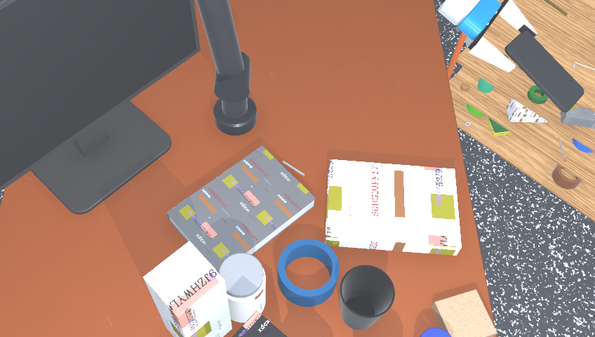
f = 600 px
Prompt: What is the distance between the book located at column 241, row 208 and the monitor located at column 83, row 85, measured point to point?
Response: Around 0.323 metres

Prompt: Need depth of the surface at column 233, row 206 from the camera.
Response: Around 1.027 metres

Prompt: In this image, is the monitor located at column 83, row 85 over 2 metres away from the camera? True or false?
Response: False

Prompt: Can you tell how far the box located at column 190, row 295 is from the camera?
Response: Around 0.751 metres

